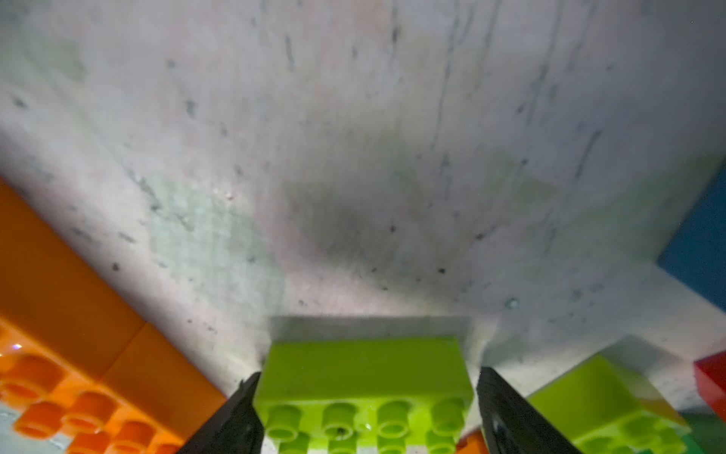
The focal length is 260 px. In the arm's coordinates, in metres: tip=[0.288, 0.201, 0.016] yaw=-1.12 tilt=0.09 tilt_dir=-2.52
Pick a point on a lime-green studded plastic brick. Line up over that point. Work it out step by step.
Lime-green studded plastic brick: pixel (384, 394)
Spot straight below the gripper: (368, 380)
Offset right in the image ≈ 0.004 m
Offset up in the image ≈ 0.018 m, after correcting for the viewing angle (in raw pixels, the point is below the landing spot)
Image right, in the arm's axes = (cos(yaw), sin(yaw)) = (cos(-1.12), sin(-1.12)) = (0.436, -0.900)
Image up, in the arm's axes = (-sin(yaw), cos(yaw)) = (0.900, 0.436)
Move = offset right * image right + offset up * image up = 0.004 * (0.436, -0.900) + 0.018 * (0.900, 0.436) = (0.018, 0.004) m
Goal = tip + move = (0.288, 0.201) + (0.018, 0.004) = (0.306, 0.205) m
Length of the move = sqrt(0.018^2 + 0.004^2) = 0.018 m
Lined up to begin with (within 0.02 m)? 0.018 < 0.02, so yes
